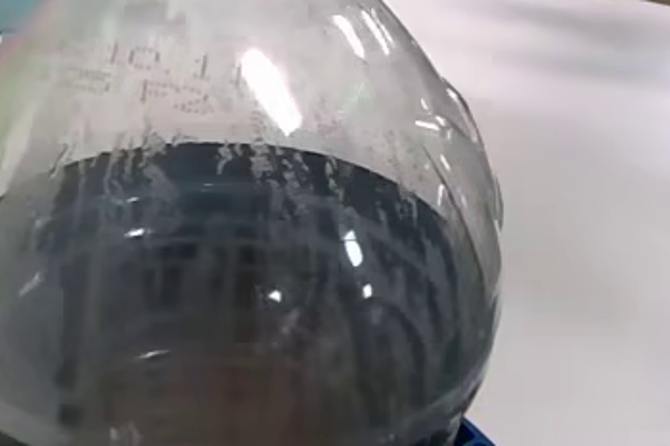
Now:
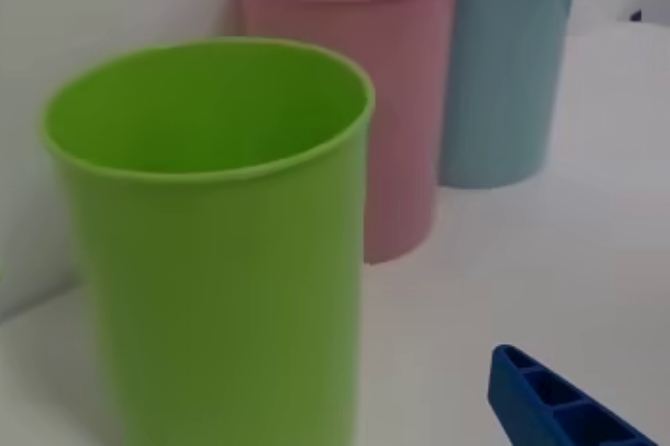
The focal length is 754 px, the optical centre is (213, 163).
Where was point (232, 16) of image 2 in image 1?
out of view
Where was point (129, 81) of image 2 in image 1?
out of view
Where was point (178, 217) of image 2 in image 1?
out of view
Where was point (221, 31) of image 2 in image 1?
out of view
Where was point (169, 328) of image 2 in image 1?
out of view
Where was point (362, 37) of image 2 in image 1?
out of view
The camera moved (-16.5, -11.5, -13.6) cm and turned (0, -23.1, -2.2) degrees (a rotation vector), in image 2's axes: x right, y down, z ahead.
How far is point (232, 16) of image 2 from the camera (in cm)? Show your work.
Same point in image 1: out of view, so can't triangulate
Depth by eye ≈ 61.5 cm
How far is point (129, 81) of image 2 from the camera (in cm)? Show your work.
Same point in image 1: out of view, so can't triangulate
Depth by eye ≈ 43.4 cm
